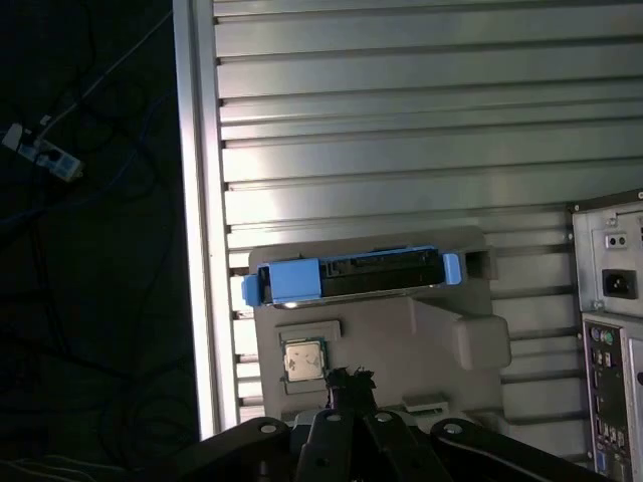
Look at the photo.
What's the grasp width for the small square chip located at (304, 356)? Around 0.034m across.
